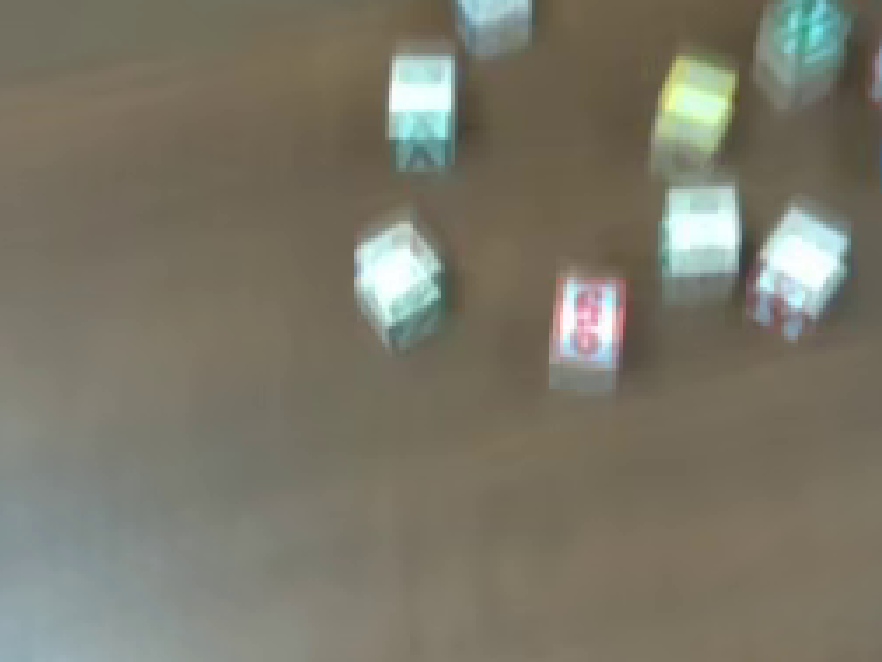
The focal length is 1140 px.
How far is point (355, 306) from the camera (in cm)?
52.9
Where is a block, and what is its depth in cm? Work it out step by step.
Pixel: (593, 295)
Opposite edges: (582, 391), (593, 276)
Apparent size = √((593 - 582)² + (391 - 276)²) = 116 px
Actual size ≈ 5.2 cm
Distance = focal length × actual size / apparent size = 1140 × 5.2 / 116 = 51.1 cm
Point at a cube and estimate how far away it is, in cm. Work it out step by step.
Pixel: (803, 253)
Opposite edges: (759, 253), (834, 290)
Apparent size = √((834 - 759)² + (290 - 253)²) = 84 px
Actual size ≈ 3.6 cm
Distance = focal length × actual size / apparent size = 1140 × 3.6 / 84 = 48.9 cm
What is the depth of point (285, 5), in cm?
56.6
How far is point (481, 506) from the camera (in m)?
0.495
